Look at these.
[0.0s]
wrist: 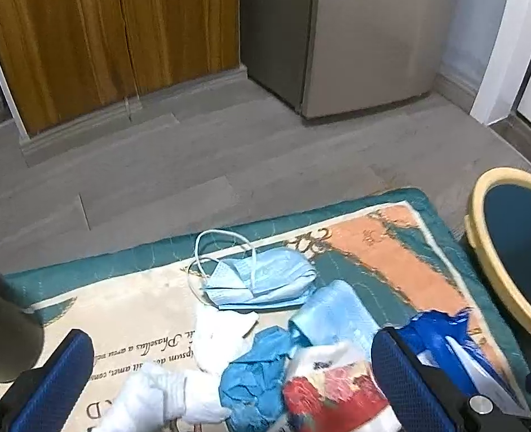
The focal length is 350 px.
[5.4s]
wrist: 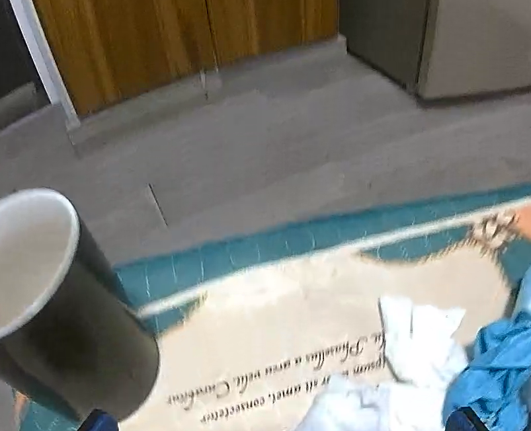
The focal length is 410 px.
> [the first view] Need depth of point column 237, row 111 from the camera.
It's about 0.903 metres away.
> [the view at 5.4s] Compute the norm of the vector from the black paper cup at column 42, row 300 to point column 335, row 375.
0.158 metres
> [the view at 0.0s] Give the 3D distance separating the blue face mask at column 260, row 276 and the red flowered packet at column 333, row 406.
Close to 0.118 metres.
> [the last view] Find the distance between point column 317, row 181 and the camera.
Depth: 0.670 metres.
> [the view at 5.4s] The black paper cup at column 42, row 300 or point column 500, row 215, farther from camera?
Point column 500, row 215 sits farther back.
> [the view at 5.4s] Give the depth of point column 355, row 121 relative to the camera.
Somewhere near 0.782 metres.
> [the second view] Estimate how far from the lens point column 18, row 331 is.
About 0.124 metres.
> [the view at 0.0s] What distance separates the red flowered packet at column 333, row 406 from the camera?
Maybe 0.183 metres.
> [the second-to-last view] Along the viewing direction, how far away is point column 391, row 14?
Looks like 0.722 metres.
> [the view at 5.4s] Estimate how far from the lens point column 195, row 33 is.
0.744 metres or so.
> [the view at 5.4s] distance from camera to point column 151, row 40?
It's about 0.713 metres away.
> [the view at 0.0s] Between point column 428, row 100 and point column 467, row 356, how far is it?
Around 1.061 metres, point to point.
